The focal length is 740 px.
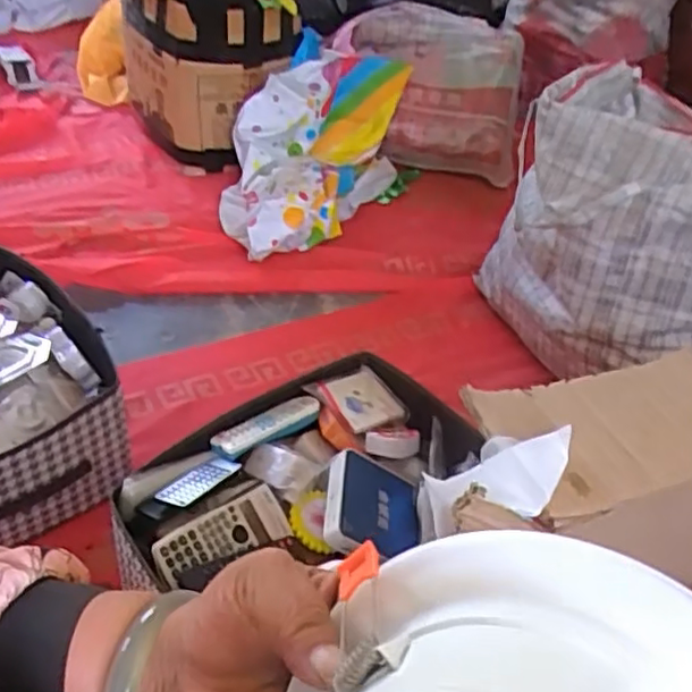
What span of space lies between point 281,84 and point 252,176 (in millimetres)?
238

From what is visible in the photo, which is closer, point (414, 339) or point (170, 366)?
point (170, 366)

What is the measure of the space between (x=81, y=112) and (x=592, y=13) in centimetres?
135.4

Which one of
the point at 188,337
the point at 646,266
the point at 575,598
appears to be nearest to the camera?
the point at 575,598

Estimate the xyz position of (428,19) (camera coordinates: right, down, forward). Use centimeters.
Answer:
(20.2, -80.2, 187.3)

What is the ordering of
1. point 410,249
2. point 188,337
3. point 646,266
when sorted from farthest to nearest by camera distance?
1. point 410,249
2. point 188,337
3. point 646,266

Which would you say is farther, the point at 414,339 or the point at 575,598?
the point at 414,339

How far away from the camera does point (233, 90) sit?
1.715m

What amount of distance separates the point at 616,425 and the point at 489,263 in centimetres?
76.7

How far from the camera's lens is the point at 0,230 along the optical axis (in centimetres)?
152.9

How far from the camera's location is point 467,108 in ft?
5.754

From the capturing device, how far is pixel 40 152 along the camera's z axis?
1.888 m

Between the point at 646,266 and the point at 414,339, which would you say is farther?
the point at 414,339

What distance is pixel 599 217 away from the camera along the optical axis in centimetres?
100.1

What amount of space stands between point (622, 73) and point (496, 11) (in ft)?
3.782

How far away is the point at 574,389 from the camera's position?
740 mm

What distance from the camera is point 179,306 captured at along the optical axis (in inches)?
56.06

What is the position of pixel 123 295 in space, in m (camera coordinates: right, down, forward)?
(-0.428, -0.097, 1.427)

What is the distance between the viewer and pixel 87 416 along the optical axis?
0.914 metres

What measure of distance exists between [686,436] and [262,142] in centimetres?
125.0

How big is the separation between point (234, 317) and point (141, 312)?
180mm

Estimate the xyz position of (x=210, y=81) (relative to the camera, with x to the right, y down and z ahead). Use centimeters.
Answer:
(-30.6, -59.6, 169.8)

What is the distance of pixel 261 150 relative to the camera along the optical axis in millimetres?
1735
